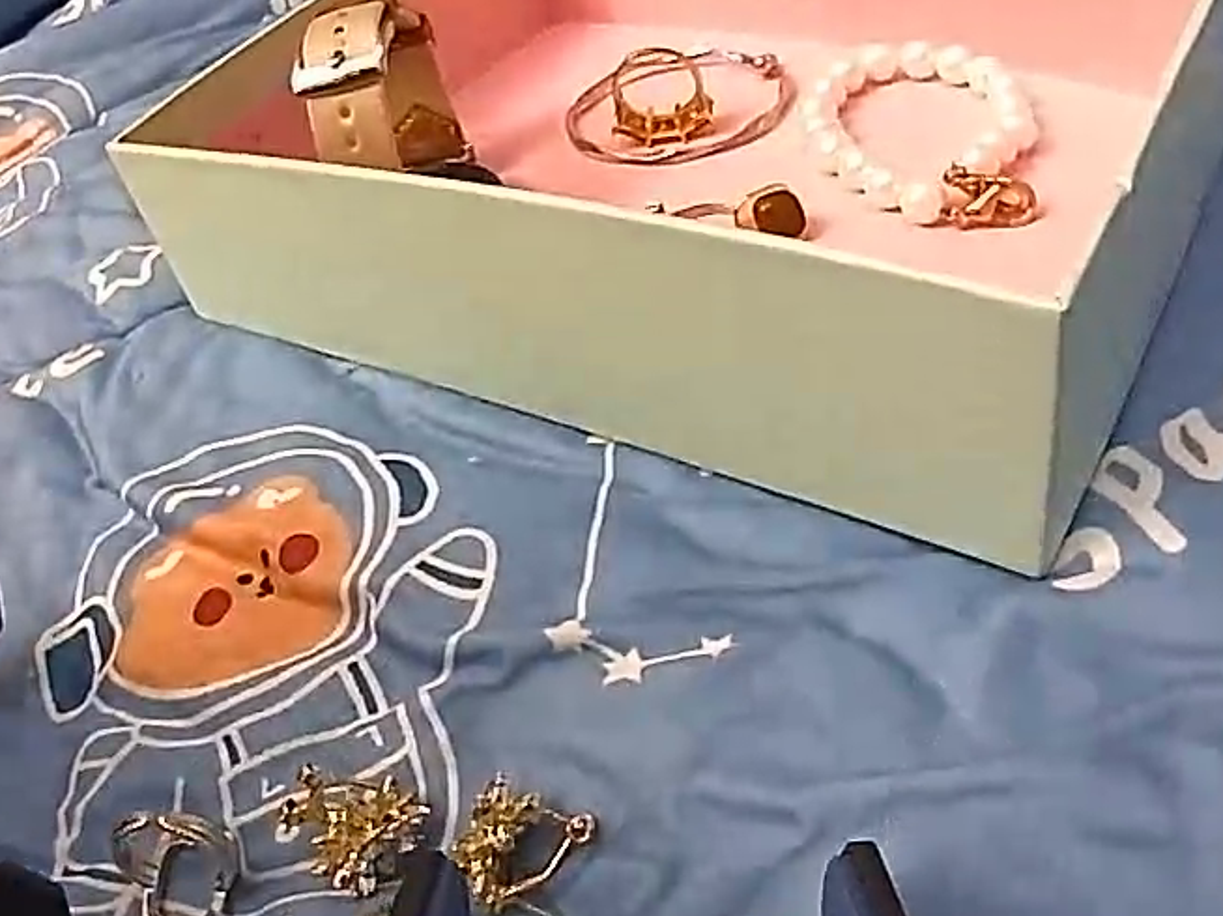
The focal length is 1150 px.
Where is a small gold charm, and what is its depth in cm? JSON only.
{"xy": [502, 817], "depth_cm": 14.4}
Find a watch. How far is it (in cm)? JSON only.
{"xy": [367, 73], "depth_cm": 19.7}
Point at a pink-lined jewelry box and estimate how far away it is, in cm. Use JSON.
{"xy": [917, 378], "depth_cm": 14.0}
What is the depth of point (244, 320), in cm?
23.2
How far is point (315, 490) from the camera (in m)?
0.19
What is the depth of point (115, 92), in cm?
31.8
